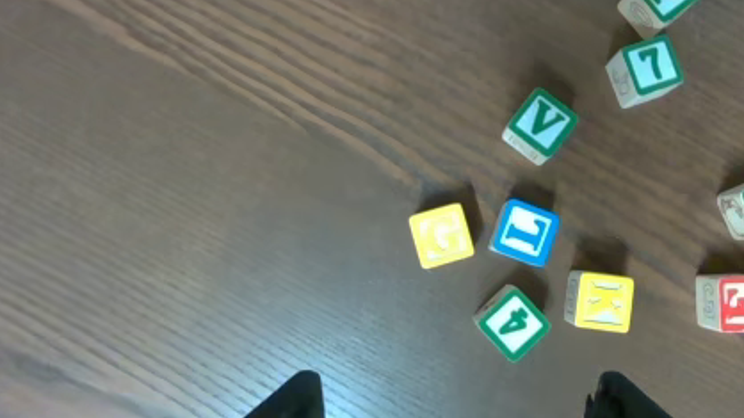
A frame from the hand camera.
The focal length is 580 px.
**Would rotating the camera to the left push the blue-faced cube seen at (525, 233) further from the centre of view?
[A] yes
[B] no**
[A] yes

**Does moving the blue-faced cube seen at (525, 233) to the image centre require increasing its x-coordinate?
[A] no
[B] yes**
[A] no

